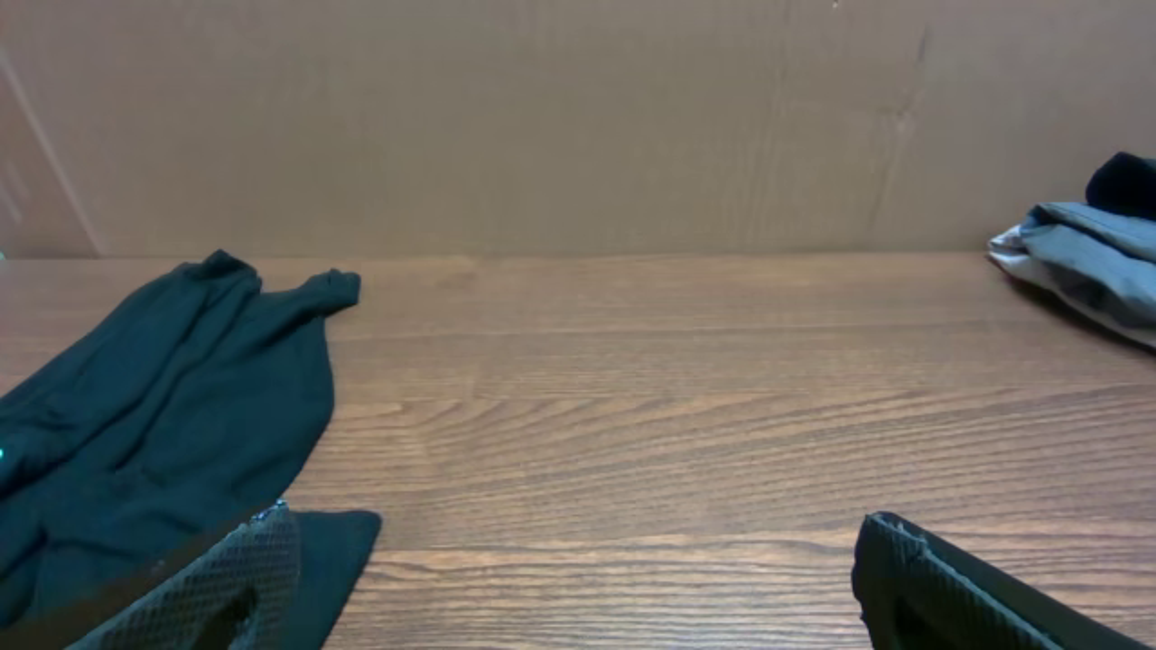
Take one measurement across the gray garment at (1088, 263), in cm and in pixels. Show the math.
Physical size ≈ 8.4 cm
Edges: (1068, 304), (1113, 214)
Size in the image = √((1113 - 1068)² + (304 - 214)²) = 101 px
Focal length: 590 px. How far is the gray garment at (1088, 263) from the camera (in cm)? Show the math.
Depth = focal length · physical size / size in the image = 590 · 8.4 / 101 = 49.1 cm
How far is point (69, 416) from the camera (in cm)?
34.3
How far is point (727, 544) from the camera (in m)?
0.302
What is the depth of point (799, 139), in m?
0.577
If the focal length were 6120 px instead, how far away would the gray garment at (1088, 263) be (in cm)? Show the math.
Depth = focal length · physical size / size in the image = 6120 · 8.4 / 101 = 509.0 cm
